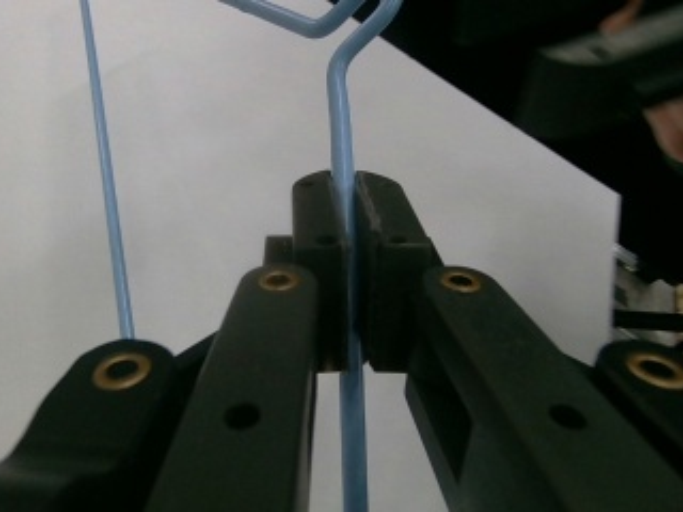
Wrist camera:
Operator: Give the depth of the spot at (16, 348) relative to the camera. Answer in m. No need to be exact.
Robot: 0.18 metres from the camera.
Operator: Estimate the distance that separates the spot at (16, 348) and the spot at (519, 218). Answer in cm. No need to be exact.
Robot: Roughly 35 centimetres in a straight line.
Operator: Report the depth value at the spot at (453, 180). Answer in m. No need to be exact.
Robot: The spot at (453, 180) sits about 0.38 metres away.
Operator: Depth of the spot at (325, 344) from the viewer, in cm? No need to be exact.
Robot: The camera is 9 centimetres from the spot at (325, 344).
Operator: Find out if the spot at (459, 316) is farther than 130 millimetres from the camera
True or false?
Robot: false
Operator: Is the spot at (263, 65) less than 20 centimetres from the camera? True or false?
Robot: false
